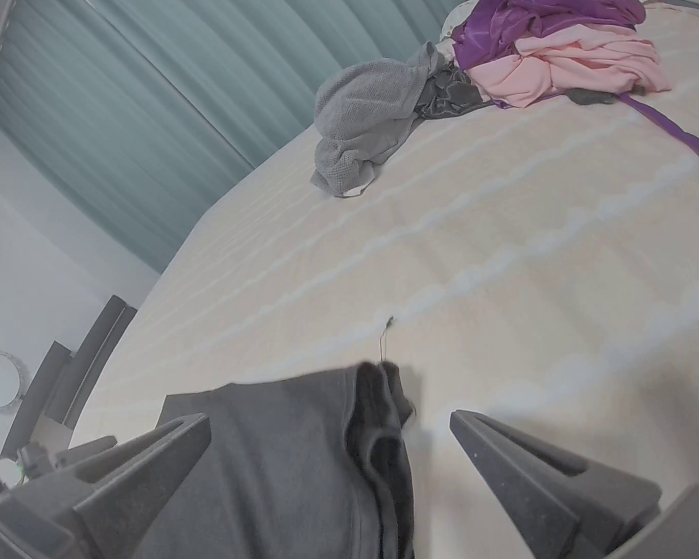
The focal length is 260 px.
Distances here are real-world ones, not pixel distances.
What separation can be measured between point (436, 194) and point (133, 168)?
7.118 feet

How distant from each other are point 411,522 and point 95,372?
8.501ft

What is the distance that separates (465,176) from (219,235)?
26.03 inches

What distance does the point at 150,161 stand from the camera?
1.451 m

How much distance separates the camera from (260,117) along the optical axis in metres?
1.324

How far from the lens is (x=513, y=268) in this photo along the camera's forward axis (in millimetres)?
145

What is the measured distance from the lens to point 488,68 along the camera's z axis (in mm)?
250

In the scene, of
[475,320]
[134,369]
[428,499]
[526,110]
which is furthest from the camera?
[134,369]

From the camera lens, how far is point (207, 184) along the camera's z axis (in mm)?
1610

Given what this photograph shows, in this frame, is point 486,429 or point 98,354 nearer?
point 486,429

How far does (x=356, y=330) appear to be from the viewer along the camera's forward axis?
0.613 ft

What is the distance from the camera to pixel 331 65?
113.7 centimetres

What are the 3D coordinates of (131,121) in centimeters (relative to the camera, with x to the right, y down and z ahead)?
(-139.1, -105.3, 123.2)

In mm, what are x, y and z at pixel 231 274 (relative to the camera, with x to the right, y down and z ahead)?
(-198, -8, 417)

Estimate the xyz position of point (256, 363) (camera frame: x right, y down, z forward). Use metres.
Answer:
(-0.085, 0.078, 0.228)

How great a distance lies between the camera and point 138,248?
2.007 m

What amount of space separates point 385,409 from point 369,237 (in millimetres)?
166

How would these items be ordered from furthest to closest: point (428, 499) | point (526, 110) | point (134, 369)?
point (134, 369)
point (526, 110)
point (428, 499)

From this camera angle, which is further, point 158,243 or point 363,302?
point 158,243

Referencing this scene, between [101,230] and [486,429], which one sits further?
[101,230]

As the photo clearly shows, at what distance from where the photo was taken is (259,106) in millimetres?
1279

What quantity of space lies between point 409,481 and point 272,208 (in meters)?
0.511

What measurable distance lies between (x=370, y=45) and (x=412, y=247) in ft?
4.687
